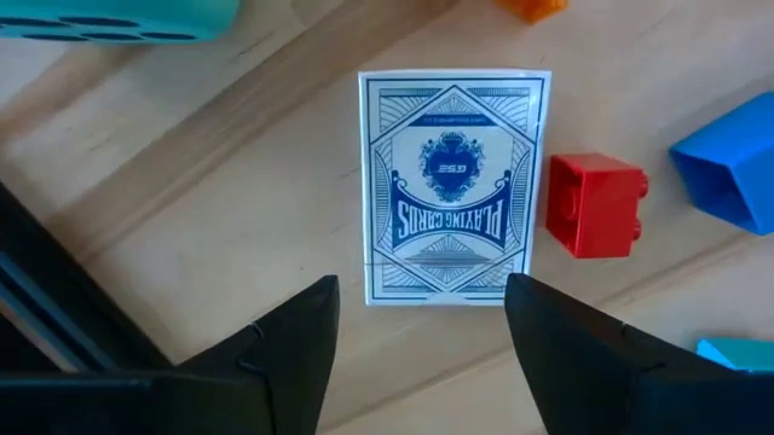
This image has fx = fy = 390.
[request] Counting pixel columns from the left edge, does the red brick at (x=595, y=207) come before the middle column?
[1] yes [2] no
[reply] 2
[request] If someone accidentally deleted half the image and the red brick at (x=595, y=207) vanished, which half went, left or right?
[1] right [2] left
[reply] 1
